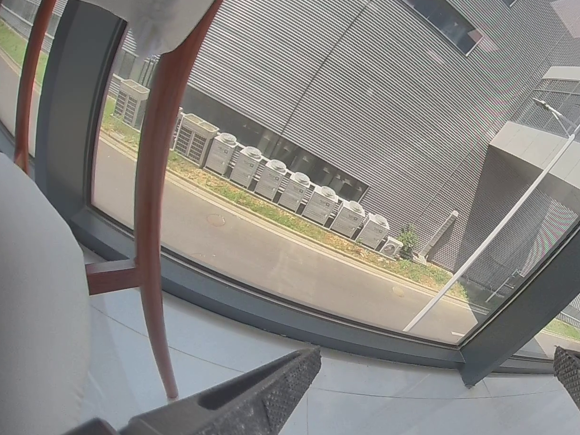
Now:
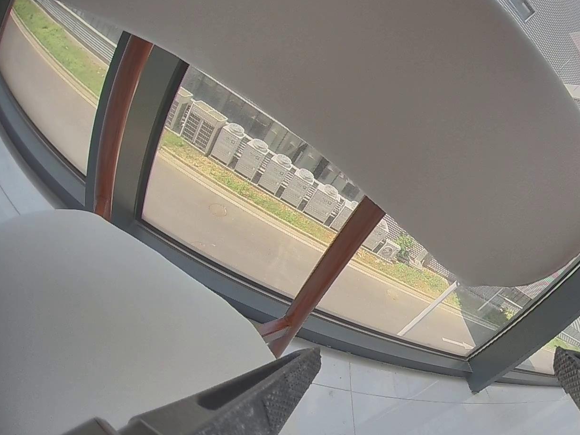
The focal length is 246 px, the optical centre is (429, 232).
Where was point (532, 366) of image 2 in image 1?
[535, 352]
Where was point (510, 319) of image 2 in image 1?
[502, 302]
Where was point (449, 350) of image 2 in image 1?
[441, 340]
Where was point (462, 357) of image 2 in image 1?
[453, 346]
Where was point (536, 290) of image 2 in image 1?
[529, 263]
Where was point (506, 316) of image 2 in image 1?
[497, 296]
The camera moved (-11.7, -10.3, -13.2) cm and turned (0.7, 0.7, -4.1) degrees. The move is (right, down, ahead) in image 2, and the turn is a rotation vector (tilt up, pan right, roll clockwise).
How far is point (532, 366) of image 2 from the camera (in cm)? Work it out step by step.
Match in image 1: (535, 352)
Lens distortion: too large to triangulate
Estimated depth ~ 157.0 cm
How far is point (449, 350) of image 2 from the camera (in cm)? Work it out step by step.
Match in image 1: (441, 340)
Lens distortion: too large to triangulate
Estimated depth ~ 109.3 cm
